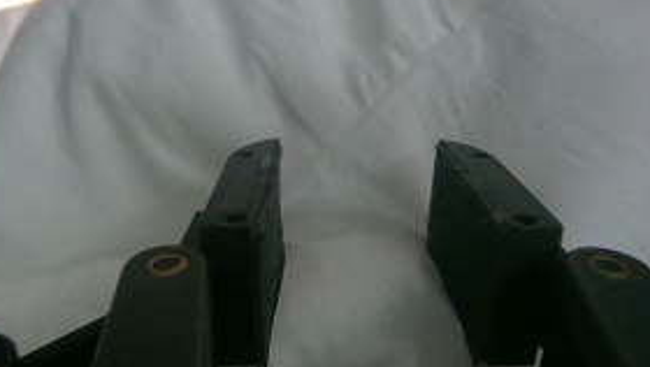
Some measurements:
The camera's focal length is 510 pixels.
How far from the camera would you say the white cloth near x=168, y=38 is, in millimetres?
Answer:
Roughly 163 millimetres from the viewpoint.
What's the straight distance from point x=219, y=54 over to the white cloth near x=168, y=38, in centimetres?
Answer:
Roughly 1.7 centimetres in a straight line.
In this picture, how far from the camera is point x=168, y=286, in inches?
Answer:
Estimated at 2.5 inches.
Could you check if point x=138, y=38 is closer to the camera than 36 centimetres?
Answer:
yep
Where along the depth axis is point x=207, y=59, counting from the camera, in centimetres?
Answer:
16.4 centimetres, roughly.
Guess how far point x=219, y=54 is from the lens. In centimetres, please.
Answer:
Depth: 16.6 centimetres.
